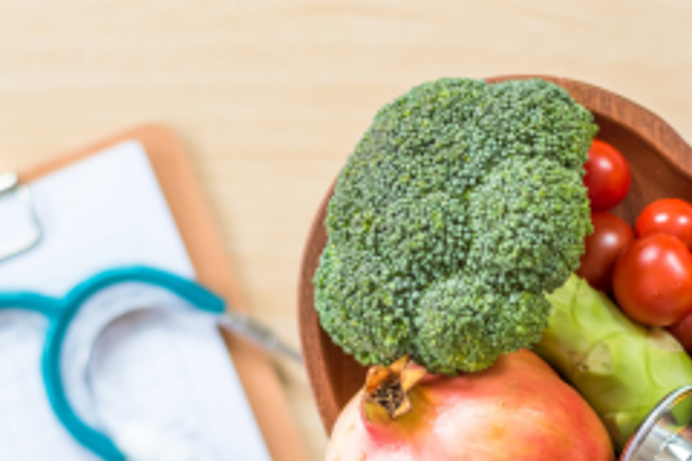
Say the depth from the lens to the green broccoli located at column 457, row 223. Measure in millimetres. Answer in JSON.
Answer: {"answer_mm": 357}
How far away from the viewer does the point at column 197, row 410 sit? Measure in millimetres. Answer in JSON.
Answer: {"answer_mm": 487}
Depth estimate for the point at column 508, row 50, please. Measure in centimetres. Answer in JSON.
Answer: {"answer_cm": 47.7}
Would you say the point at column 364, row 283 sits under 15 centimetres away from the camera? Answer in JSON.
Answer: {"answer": false}
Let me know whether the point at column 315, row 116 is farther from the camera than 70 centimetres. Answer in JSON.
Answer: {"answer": false}
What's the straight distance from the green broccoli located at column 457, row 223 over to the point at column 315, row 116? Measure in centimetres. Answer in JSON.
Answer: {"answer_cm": 14.8}
